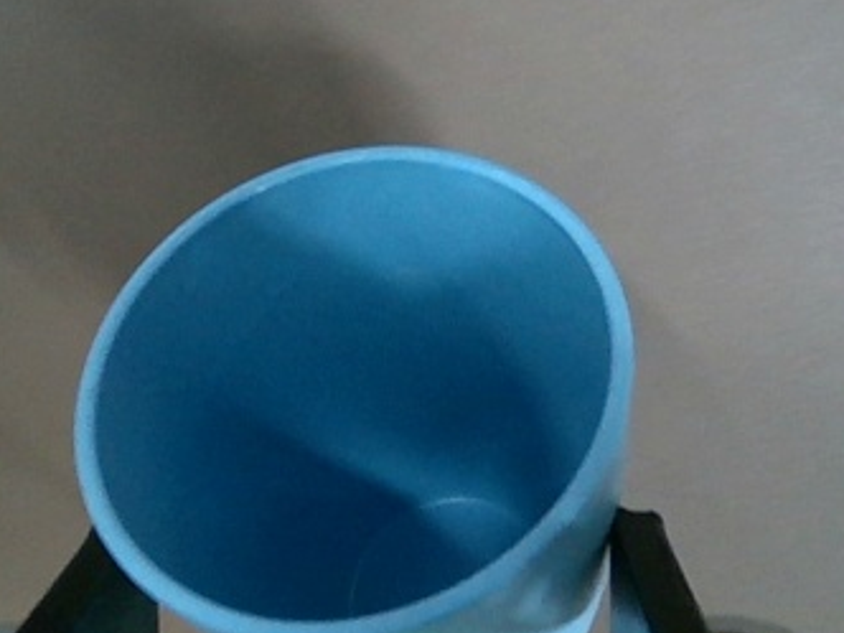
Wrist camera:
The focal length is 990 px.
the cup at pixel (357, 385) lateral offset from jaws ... 0.5 centimetres to the left
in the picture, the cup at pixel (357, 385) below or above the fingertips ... above
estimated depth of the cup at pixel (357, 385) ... 17.6 centimetres
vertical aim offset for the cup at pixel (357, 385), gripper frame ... 2.3 centimetres up
